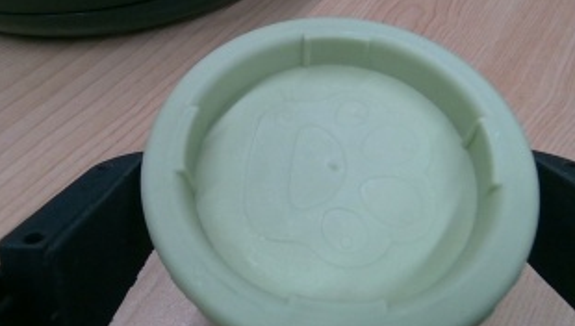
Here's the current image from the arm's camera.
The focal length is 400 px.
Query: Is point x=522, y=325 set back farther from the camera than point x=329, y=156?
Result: Yes
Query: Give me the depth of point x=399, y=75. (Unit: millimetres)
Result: About 93 mm
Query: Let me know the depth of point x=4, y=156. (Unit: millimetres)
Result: About 168 mm
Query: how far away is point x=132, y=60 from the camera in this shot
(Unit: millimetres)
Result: About 195 mm
